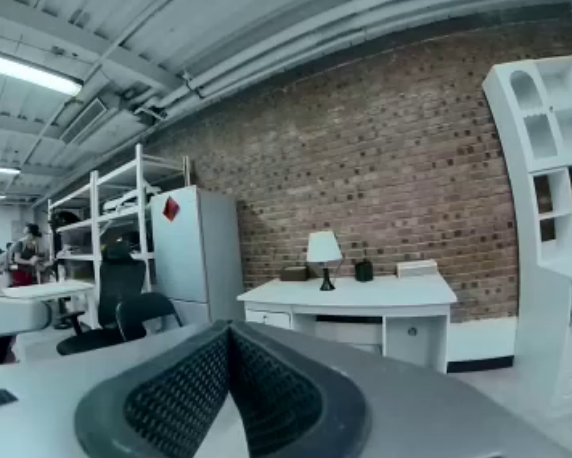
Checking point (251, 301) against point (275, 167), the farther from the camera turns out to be point (275, 167).
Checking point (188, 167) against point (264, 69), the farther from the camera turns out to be point (188, 167).
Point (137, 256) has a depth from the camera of 1.72 meters.
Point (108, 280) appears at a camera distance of 1.60 meters.
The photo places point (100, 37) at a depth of 1.22 meters.
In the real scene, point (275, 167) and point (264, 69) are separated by 0.85 meters, point to point.
